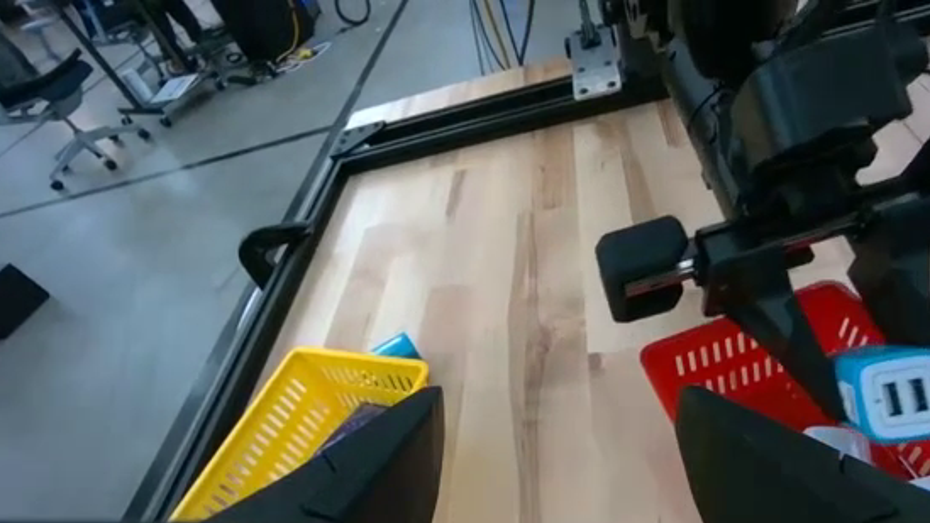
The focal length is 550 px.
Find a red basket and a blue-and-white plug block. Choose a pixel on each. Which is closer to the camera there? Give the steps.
Red basket: at (710, 356), depth ≈ 28.3 cm
Blue-and-white plug block: at (895, 386), depth ≈ 19.4 cm
Comparison: 19.4 < 28.3
Closer to the camera: blue-and-white plug block
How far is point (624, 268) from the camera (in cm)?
23.3
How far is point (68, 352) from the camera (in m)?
2.203
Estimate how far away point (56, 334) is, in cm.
233.3
